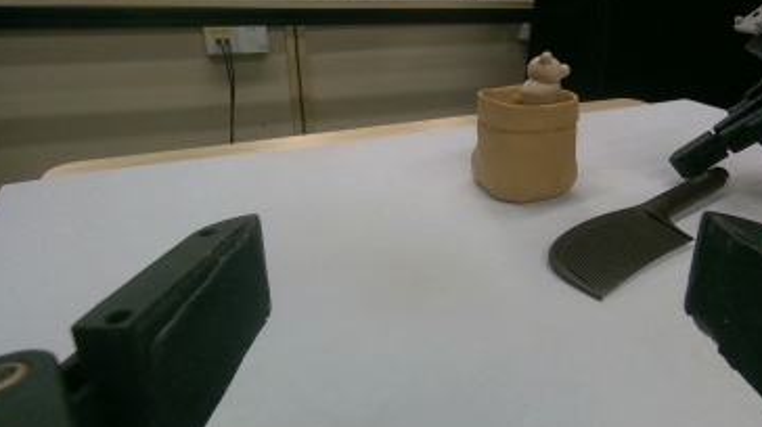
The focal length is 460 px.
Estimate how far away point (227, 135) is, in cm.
141.9
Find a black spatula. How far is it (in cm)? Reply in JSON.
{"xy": [618, 241], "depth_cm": 29.8}
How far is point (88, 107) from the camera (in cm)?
123.5
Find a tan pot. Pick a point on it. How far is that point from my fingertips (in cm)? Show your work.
Where the fingertips would meet: at (470, 233), depth ≈ 11.4 cm
Tan pot: at (524, 170), depth ≈ 34.1 cm
Forward = object depth - fingertip depth = 34.1 - 11.4 = 22.7 cm
Right of the fingertips ≈ 6.0 cm
Down from the fingertips ≈ -3.2 cm
Straight-line distance = sqrt(forward^2 + right^2 + down^2) = sqrt(22.7^2 + 6.0^2 + (-3.2)^2) = 23.7 cm
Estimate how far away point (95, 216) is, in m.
0.314
